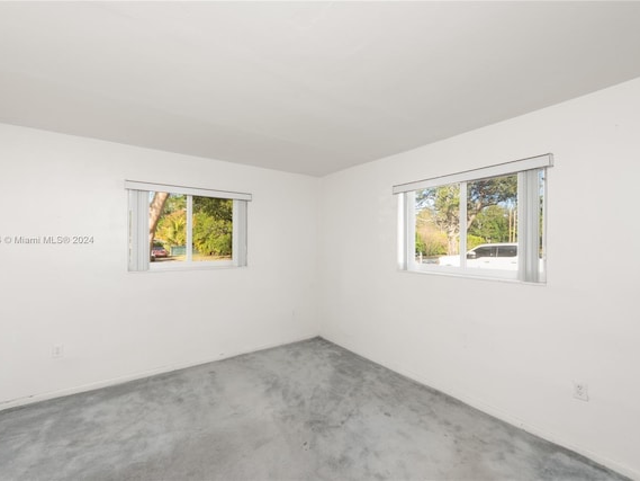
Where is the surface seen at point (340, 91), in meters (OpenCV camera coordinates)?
(0.13, -0.96, 1.90)

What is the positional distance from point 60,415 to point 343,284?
302 centimetres

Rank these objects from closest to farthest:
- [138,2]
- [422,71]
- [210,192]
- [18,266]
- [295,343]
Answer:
[138,2] < [422,71] < [18,266] < [210,192] < [295,343]

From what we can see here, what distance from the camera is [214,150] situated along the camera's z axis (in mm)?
3076

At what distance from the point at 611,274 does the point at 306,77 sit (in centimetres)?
224

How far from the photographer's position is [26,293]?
2418 mm

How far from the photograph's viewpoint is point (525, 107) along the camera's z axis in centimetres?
217

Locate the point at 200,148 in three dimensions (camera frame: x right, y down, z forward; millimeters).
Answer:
(-1239, -955, 2998)

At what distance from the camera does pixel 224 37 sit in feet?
4.51

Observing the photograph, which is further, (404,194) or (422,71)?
(404,194)

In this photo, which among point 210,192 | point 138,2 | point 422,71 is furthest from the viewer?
point 210,192

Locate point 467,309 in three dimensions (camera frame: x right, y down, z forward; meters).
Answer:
(1.29, 0.60, 2.63)

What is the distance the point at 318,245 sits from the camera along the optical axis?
435cm

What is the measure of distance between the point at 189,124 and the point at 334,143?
1.31 meters

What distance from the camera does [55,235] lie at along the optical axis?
2533mm

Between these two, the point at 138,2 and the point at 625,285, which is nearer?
the point at 138,2

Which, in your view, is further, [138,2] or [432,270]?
[432,270]

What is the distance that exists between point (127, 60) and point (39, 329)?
2.42 meters

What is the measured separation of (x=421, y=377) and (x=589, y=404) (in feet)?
4.19

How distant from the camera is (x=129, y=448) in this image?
1.92 meters

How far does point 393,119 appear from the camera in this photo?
7.74 ft

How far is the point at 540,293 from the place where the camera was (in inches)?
86.7

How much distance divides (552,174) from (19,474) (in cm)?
392
